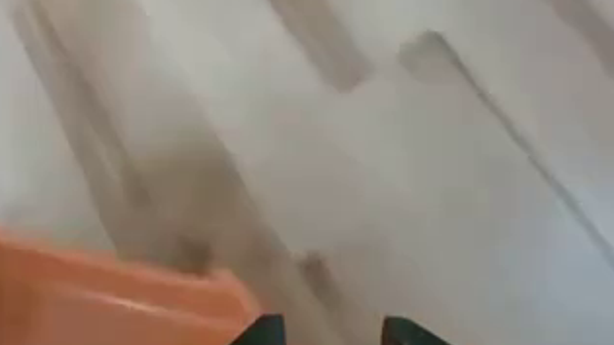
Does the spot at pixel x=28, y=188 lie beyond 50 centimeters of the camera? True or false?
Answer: false
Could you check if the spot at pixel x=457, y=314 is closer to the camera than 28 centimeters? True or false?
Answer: true
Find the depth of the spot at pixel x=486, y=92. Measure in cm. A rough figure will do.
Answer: roughly 22 centimeters
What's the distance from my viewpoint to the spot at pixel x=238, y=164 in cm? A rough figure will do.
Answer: roughly 24 centimeters
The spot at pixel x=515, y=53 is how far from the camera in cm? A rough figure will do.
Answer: roughly 22 centimeters
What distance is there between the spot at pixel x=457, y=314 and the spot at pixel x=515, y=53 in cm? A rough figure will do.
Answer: roughly 9 centimeters
